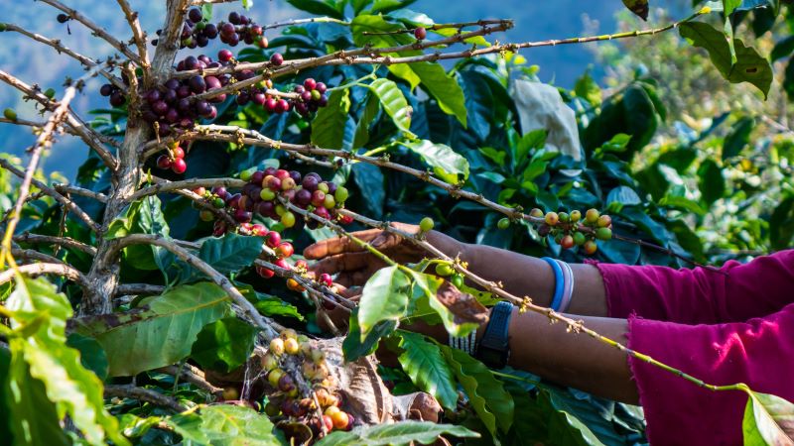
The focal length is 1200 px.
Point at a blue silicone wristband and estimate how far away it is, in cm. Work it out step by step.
Position in the image: (556, 282)
Endpoints: (553, 259), (559, 310)
Size in pixels = √((559 - 553)² + (310 - 259)²) = 51 px
Physical size ≈ 6.3 cm
Distance = focal length × physical size / size in pixels = 1200 × 6.3 / 51 = 148.2 cm
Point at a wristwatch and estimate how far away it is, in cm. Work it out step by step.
Position in the image: (496, 337)
Endpoints: (490, 367), (503, 301)
Size in pixels = √((503 - 490)² + (367 - 301)²) = 67 px
Physical size ≈ 6.9 cm
Distance = focal length × physical size / size in pixels = 1200 × 6.9 / 67 = 123.6 cm
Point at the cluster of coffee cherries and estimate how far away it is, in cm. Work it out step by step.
Position in the image: (212, 31)
Endpoints: (157, 30), (263, 31)
Size in pixels = √((263 - 157)² + (31 - 30)²) = 106 px
Physical size ≈ 10.5 cm
Distance = focal length × physical size / size in pixels = 1200 × 10.5 / 106 = 118.9 cm
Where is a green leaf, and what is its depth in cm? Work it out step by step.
Position in the image: (156, 328)
Endpoints: (104, 348), (227, 298)
Size in pixels = √((227 - 104)² + (348 - 298)²) = 133 px
Physical size ≈ 10.9 cm
Distance = focal length × physical size / size in pixels = 1200 × 10.9 / 133 = 98.3 cm
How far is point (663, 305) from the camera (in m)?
1.471
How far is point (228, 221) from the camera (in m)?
1.147
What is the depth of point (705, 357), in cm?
120.8
